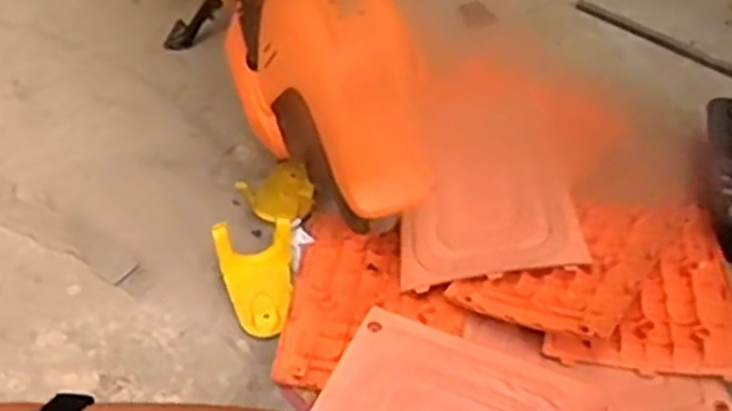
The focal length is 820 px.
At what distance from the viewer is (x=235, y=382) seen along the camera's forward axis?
1.177 m

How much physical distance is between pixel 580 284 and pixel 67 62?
1.161 metres

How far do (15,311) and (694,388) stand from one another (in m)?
1.005

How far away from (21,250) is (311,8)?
63.3 centimetres

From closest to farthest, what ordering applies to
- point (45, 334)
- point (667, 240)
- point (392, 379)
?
1. point (392, 379)
2. point (45, 334)
3. point (667, 240)

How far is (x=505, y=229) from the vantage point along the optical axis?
1291mm

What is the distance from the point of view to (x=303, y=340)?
1212 millimetres

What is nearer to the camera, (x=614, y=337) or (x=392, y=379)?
(x=392, y=379)

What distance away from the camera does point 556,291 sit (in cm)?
122.5

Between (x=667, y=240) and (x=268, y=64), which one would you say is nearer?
(x=268, y=64)

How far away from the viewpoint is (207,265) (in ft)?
4.392

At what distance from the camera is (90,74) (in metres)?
1.724

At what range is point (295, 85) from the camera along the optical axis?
120.0cm

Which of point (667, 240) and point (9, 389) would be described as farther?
point (667, 240)

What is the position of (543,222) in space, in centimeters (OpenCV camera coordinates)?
(28.4, 2.7, 131.0)

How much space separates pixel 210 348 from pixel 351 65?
0.461 metres

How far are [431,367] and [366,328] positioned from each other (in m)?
0.113

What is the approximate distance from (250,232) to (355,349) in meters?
0.353

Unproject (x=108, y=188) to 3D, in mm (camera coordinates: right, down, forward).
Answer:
(-455, -30, 1471)

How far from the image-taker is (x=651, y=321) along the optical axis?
4.051 feet

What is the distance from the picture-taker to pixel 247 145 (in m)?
1.587

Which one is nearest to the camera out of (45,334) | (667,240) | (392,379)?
(392,379)

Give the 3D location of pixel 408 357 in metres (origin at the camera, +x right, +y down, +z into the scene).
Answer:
(0.059, 0.209, 1.131)
